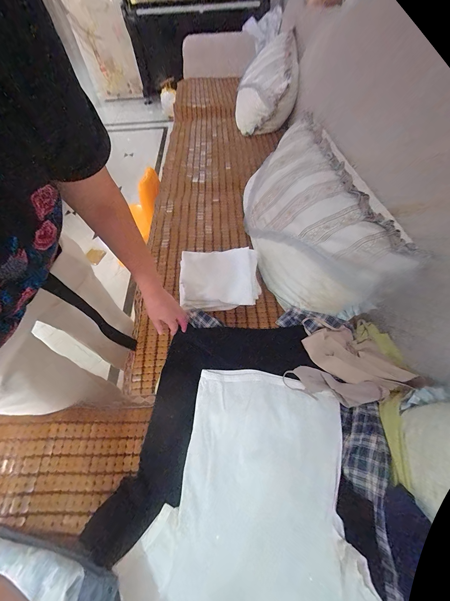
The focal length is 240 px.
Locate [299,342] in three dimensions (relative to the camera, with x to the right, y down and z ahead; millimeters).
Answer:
(203, 114, 655)

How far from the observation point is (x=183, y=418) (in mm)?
576

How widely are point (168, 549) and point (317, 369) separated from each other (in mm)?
475

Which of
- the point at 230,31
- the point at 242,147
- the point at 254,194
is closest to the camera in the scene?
the point at 254,194

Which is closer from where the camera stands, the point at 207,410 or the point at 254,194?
the point at 207,410

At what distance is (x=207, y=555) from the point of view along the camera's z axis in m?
0.430

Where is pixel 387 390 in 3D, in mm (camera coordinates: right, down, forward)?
(354, 195, 520)

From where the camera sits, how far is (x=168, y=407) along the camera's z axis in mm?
596

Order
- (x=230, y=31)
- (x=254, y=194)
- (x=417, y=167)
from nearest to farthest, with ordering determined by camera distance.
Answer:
1. (x=417, y=167)
2. (x=254, y=194)
3. (x=230, y=31)

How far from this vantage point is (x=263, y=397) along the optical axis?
587mm

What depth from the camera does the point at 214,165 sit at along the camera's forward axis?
3.978ft

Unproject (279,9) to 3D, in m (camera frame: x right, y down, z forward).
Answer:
(0.391, -2.097, 1.725)

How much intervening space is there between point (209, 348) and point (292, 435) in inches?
11.24

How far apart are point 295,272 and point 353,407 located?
14.03 inches

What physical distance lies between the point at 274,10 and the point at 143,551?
296.5 cm

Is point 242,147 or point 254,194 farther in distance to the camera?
point 242,147

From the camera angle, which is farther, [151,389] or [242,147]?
[242,147]

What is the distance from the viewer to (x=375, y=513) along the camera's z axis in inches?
16.29

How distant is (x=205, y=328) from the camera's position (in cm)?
67.8

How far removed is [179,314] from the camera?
590mm

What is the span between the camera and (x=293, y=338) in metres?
0.665

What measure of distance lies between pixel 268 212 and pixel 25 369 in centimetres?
77.8

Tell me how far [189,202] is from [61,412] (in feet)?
2.941
